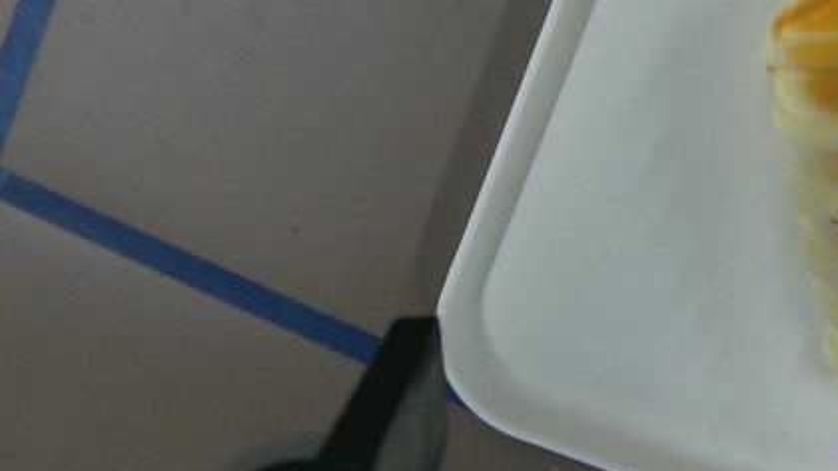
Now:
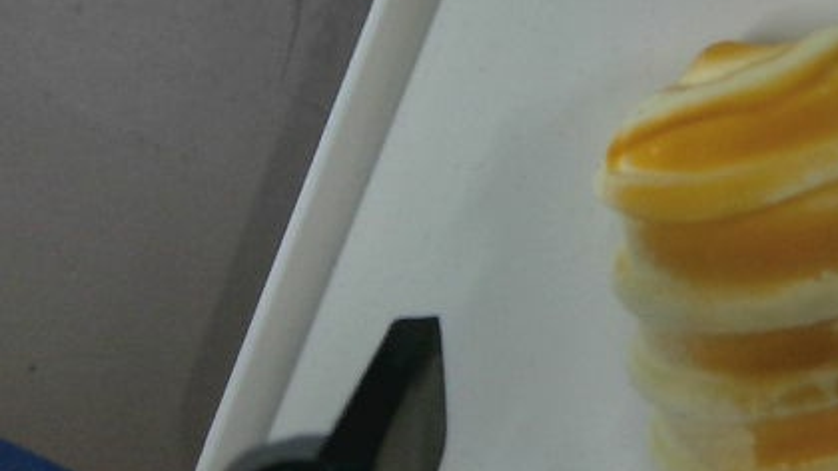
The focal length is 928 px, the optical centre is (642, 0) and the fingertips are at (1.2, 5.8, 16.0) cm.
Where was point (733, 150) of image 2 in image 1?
out of view
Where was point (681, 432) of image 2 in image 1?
out of view
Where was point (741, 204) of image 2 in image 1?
out of view
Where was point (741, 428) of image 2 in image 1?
out of view
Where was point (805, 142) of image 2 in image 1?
out of view
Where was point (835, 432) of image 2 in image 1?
out of view
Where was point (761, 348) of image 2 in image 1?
out of view
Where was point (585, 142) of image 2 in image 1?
[742, 27]
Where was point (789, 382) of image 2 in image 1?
out of view
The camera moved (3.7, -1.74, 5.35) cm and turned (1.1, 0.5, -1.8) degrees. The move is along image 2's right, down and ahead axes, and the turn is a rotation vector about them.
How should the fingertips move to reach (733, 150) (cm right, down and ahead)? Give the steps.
Same point in image 1: out of view, so can't triangulate
Depth ≈ 16.3 cm
Right of the camera = (x - centre x) · depth / focal length = (733 - 642) · 16.3 / 928 = 1.6 cm
Down from the camera = (y - centre y) · depth / focal length = (150 - 0) · 16.3 / 928 = 2.6 cm
From the fingertips = (right, down, depth) - fingertips = (1.6, 2.6, 16.3) - (1.2, 5.8, 16.0) = (0.4, -3.2, 0.3) cm
Would closing now pinch that exact spot? no
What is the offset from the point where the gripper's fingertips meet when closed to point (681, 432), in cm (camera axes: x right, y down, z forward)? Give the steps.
Same point in image 1: out of view, so can't triangulate
Depth ≈ 17.5 cm
Right of the camera = (x - centre x) · depth / focal length = (681 - 642) · 17.5 / 928 = 0.7 cm
Down from the camera = (y - centre y) · depth / focal length = (432 - 0) · 17.5 / 928 = 8.1 cm
From the fingertips = (right, down, depth) - fingertips = (0.7, 8.1, 17.5) - (1.2, 5.8, 16.0) = (-0.5, 2.3, 1.5) cm
Would closing now pinch that exact spot? no
